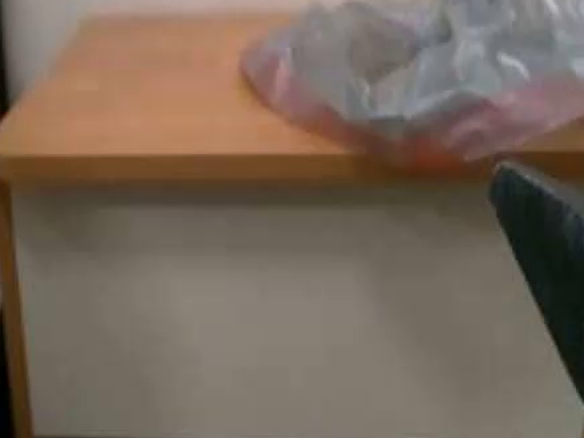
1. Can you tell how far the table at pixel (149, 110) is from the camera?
0.413m
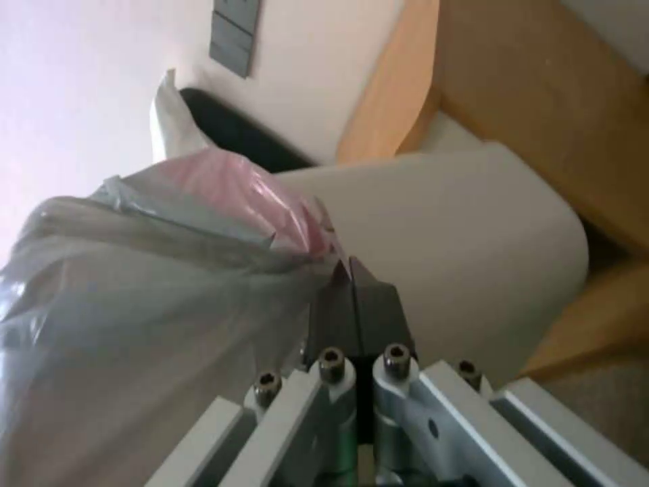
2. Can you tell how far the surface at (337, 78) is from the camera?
0.681m
